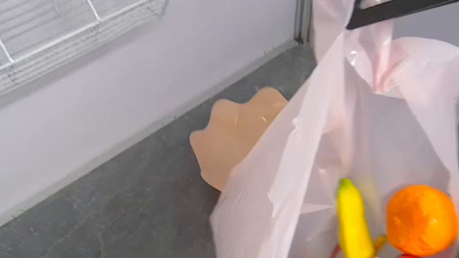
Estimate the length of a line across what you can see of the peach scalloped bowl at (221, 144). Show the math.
Actual span ~ 17.8 cm
Edges: (201, 169), (260, 89)
Span in pixels = sqrt((260 - 201)**2 + (169 - 89)**2) = 99 px
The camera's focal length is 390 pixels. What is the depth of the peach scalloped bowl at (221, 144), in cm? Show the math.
Depth = focal length * actual span / span in pixels = 390 * 17.8 / 99 = 70.1 cm
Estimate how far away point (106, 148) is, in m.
0.78
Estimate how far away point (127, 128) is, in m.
0.79
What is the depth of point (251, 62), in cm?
90.2
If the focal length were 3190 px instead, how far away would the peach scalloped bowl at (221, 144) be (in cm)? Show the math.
Depth = focal length * actual span / span in pixels = 3190 * 17.8 / 99 = 573.6 cm
